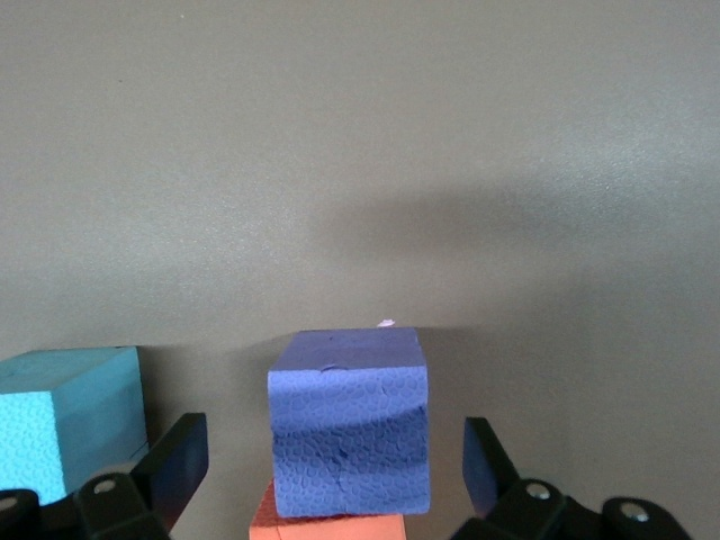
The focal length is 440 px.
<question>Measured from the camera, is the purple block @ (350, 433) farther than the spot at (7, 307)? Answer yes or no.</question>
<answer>no</answer>
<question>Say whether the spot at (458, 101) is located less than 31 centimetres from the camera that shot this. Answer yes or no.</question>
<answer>yes</answer>
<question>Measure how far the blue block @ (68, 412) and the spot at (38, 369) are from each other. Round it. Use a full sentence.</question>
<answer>As the crow flies, the blue block @ (68, 412) to the spot at (38, 369) is 4 centimetres.</answer>
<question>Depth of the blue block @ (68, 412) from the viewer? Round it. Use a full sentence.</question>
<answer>In this image, the depth of the blue block @ (68, 412) is roughly 17 centimetres.</answer>
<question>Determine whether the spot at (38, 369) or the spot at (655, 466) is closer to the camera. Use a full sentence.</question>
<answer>Between the spot at (38, 369) and the spot at (655, 466), the one closer to the camera is the spot at (38, 369).</answer>
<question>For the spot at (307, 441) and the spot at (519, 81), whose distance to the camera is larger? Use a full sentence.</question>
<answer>Between the spot at (307, 441) and the spot at (519, 81), the more distant from the lens is the spot at (519, 81).</answer>
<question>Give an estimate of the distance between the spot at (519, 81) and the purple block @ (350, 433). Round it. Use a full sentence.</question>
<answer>The real-world distance between the spot at (519, 81) and the purple block @ (350, 433) is approximately 18 centimetres.</answer>
